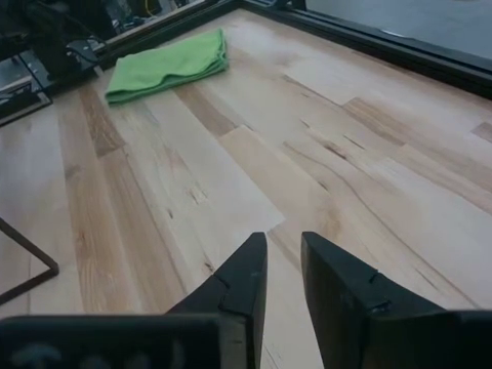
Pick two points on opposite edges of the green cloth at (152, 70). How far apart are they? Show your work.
Real size ≈ 19.1 cm
Endpoints: (109, 84), (224, 48)
Size in pixels = √((224 − 109)² + (84 − 48)²) = 121 px
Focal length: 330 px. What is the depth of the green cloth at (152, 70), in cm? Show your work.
Distance from the camera = focal length × real size / size in pixels = 330 × 19.1 / 121 = 52.1 cm
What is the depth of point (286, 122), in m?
0.37
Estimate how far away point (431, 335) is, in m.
0.04
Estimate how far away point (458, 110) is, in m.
0.31
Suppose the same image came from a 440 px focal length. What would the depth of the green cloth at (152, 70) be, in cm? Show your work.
Distance from the camera = focal length × real size / size in pixels = 440 × 19.1 / 121 = 69.5 cm
